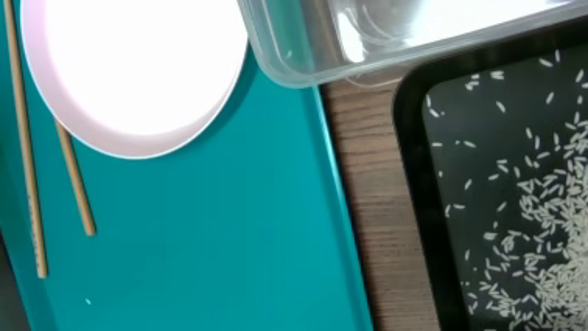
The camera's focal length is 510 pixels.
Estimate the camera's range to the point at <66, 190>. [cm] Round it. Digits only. 41
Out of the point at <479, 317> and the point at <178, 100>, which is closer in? point at <479, 317>
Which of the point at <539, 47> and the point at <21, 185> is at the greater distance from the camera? point at <21, 185>
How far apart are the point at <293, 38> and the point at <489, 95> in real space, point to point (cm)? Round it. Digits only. 11
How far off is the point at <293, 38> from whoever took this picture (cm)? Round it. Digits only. 26
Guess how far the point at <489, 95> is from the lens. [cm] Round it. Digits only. 28
